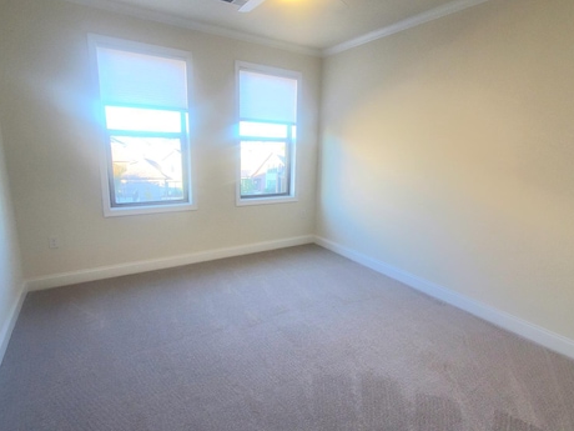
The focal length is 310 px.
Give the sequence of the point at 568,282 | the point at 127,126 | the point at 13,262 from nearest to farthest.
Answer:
the point at 568,282, the point at 13,262, the point at 127,126

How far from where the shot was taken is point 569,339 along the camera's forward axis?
7.04 ft

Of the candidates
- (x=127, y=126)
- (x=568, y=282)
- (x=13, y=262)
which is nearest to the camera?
(x=568, y=282)

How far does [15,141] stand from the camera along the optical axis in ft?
9.34

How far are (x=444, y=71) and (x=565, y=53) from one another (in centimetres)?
88

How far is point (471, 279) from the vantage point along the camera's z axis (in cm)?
273

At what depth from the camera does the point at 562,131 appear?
2.10m

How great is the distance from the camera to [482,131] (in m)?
2.55

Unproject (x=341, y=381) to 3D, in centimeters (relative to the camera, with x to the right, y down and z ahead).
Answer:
(34, 104, 191)

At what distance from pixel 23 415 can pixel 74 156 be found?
7.28ft

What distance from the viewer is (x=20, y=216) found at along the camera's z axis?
9.65ft

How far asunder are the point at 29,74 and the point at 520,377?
4.46 m

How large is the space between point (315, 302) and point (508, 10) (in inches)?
111

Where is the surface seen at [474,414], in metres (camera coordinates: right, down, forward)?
(1.04, 1.10, 1.66)

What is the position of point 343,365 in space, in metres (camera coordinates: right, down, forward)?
(0.39, 1.01, 2.06)

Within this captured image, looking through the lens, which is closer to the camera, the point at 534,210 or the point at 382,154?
the point at 534,210

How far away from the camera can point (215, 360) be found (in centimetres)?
211

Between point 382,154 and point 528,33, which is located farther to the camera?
point 382,154

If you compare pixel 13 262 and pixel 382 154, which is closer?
pixel 13 262

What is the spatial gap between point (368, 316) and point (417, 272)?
2.93 ft

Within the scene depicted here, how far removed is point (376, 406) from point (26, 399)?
1964mm

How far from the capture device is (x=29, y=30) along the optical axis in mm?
2753

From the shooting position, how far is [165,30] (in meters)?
3.25
